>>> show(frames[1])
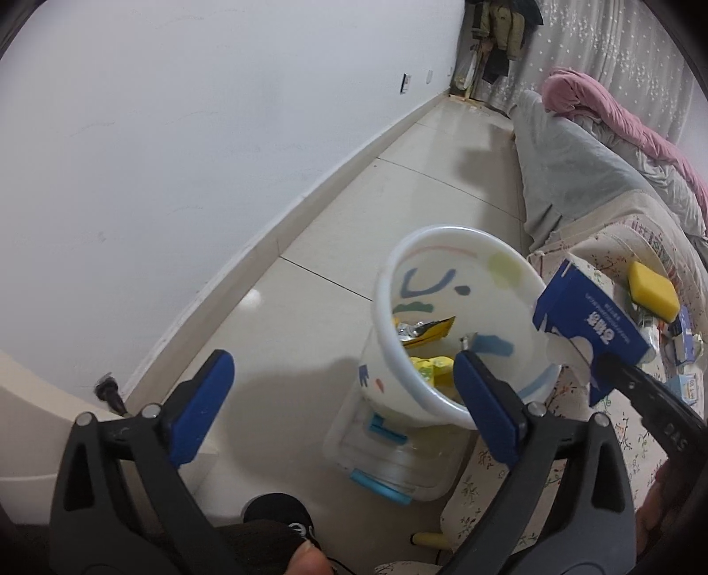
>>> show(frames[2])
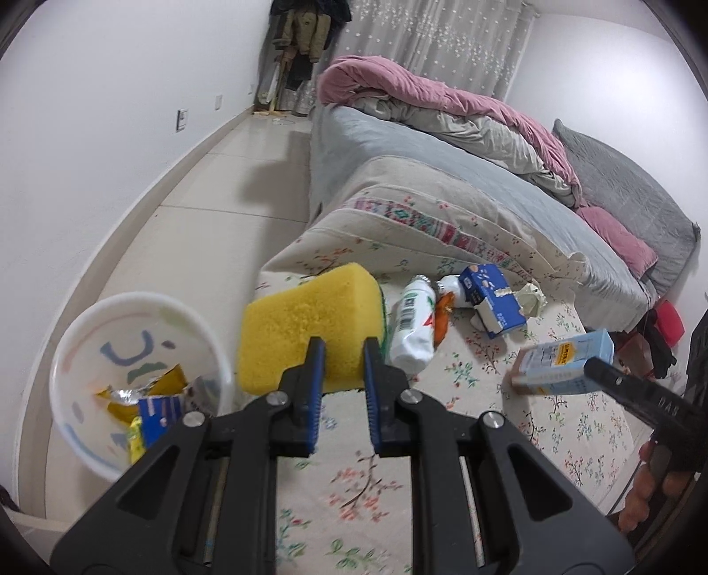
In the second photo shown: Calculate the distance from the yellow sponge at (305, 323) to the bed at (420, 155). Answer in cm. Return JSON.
{"value_cm": 30.8}
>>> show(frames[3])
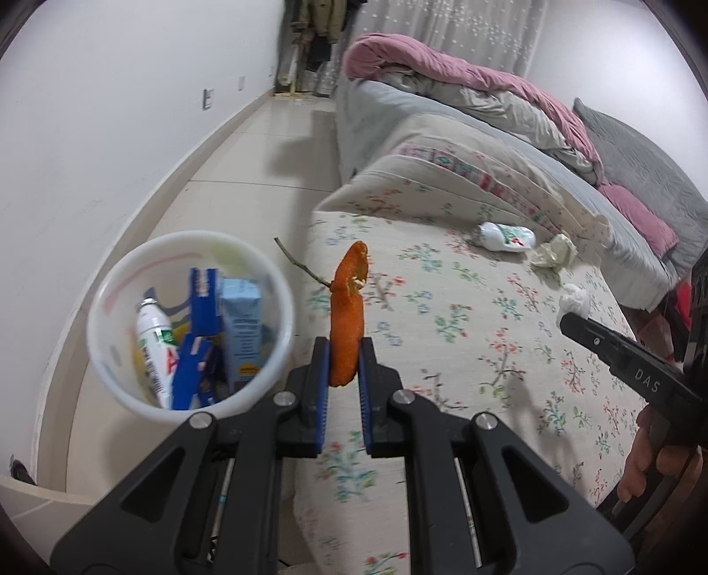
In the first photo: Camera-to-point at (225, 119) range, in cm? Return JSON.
{"value_cm": 30.5}
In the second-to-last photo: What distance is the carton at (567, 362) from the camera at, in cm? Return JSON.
{"value_cm": 18.6}
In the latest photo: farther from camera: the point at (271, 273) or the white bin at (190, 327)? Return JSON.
{"value": "point at (271, 273)"}
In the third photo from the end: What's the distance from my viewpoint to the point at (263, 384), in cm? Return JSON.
{"value_cm": 43.7}
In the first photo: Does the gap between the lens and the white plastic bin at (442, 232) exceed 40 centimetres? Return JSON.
{"value": false}
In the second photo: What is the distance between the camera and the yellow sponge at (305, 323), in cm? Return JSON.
{"value_cm": 12.9}
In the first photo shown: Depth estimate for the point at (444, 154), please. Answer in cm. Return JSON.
{"value_cm": 105.6}
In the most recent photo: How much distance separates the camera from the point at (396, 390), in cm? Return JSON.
{"value_cm": 8.4}
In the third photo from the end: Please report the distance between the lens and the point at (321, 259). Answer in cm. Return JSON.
{"value_cm": 61.7}
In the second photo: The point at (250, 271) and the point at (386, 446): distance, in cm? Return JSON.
{"value_cm": 70.9}
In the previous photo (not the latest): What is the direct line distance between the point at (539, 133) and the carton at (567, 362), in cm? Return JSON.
{"value_cm": 163.3}
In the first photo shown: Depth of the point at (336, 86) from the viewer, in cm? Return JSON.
{"value_cm": 50.2}
